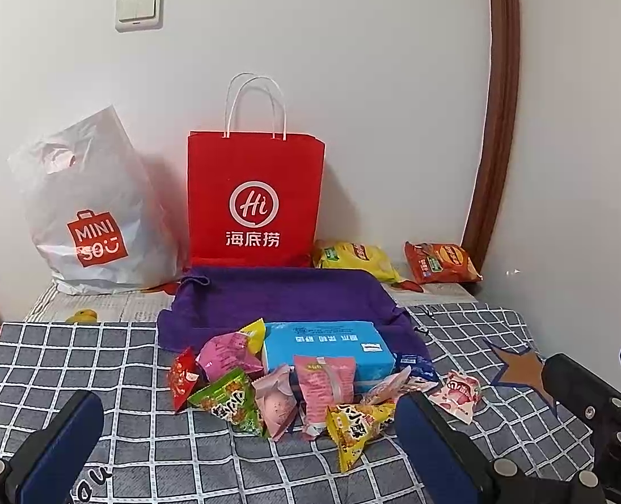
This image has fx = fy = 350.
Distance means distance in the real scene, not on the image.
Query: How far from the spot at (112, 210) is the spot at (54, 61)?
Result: 35.7 cm
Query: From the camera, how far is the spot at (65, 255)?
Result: 49.4 cm
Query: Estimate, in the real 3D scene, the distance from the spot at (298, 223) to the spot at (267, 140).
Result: 16.2 cm
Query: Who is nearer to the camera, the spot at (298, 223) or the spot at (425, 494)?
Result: the spot at (425, 494)
